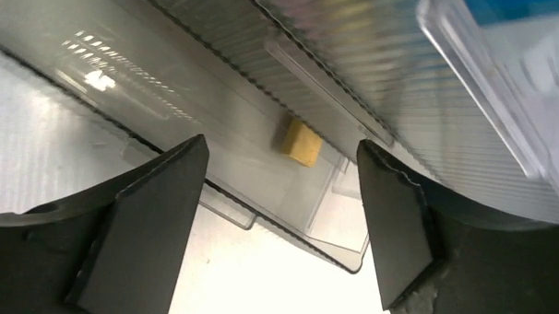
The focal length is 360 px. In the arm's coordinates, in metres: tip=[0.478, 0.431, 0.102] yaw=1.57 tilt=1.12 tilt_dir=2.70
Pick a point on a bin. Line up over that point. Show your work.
Bin: pixel (185, 46)
Spot straight below the gripper: (198, 141)
Gap right in the image ~ -0.010 m
Gap up in the image ~ 0.053 m
Image right, in the arm's axes = (cos(yaw), sin(yaw)) = (cos(1.57), sin(1.57)) = (0.001, 1.000)
Image up, in the arm's axes = (-sin(yaw), cos(yaw)) = (-1.000, 0.001)
Move = gap right * image right + gap up * image up = -0.010 * (0.001, 1.000) + 0.053 * (-1.000, 0.001) = (-0.053, -0.010) m
Goal = tip + move = (0.478, 0.431) + (-0.053, -0.010) = (0.425, 0.421) m
Length of the move = sqrt((-0.053)**2 + (-0.010)**2) = 0.054 m
Lined up before moving (within 0.02 m)? 0.054 >= 0.02, so no
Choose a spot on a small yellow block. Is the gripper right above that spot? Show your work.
Small yellow block: pixel (302, 141)
Spot straight below the gripper: (198, 141)
Gap right in the image ~ 0.064 m
Gap up in the image ~ 0.000 m
Image right, in the arm's axes = (cos(yaw), sin(yaw)) = (cos(1.57), sin(1.57)) = (0.001, 1.000)
Image up, in the arm's axes = (-sin(yaw), cos(yaw)) = (-1.000, 0.001)
Move = gap right * image right + gap up * image up = 0.064 * (0.001, 1.000) + 0.000 * (-1.000, 0.001) = (0.000, 0.064) m
Goal = tip + move = (0.478, 0.431) + (0.000, 0.064) = (0.478, 0.495) m
Length of the move = sqrt(0.000**2 + 0.064**2) = 0.064 m
Lined up (within 0.02 m)? 0.064 >= 0.02, so no
